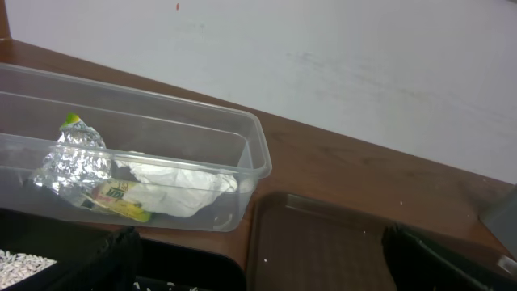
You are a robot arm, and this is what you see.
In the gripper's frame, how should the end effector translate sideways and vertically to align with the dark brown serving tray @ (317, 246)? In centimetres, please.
You'd move 6.9 cm to the right and 17.7 cm down.
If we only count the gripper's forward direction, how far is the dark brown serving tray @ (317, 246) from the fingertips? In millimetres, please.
It's 161 mm.
